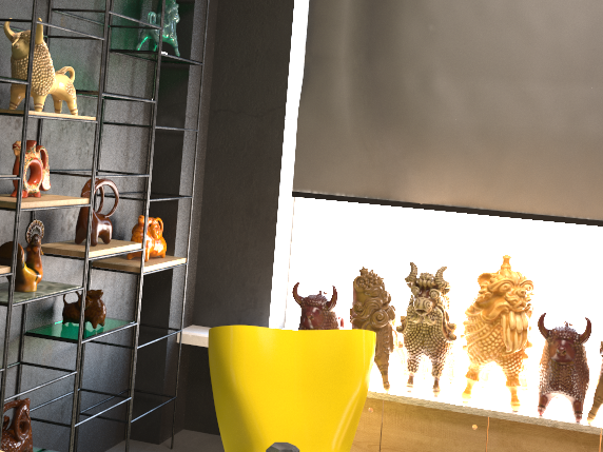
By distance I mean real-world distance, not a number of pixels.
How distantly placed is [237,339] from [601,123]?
2.10m

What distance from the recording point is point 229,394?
138 inches

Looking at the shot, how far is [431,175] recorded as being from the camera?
4.66 metres

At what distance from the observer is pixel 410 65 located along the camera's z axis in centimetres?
465

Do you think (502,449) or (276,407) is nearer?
(276,407)

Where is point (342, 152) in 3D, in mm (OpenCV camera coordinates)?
(210, -382, 4804)

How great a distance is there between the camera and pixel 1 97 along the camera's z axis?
3562mm

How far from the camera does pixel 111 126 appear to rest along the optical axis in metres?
4.40

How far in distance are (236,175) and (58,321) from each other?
51.0 inches

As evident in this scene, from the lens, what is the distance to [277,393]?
3551 millimetres

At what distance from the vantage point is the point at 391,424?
419cm

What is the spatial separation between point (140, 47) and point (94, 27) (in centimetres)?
46

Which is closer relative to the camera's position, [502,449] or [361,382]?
[361,382]

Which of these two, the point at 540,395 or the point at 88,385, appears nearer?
the point at 540,395

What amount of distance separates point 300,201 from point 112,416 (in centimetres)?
149

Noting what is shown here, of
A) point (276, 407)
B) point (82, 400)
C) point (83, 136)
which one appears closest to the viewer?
point (276, 407)

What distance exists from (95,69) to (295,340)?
1.57 meters

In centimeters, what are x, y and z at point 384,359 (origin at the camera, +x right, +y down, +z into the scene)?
(36, 58, 417)

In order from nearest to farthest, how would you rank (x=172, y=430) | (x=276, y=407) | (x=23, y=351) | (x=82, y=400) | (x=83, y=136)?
(x=276, y=407) < (x=23, y=351) < (x=83, y=136) < (x=82, y=400) < (x=172, y=430)

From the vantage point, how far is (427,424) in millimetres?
4145

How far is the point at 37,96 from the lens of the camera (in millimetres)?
3423

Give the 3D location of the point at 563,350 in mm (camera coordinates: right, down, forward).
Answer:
(1059, 498, 3842)

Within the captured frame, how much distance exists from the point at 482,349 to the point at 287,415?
37.1 inches
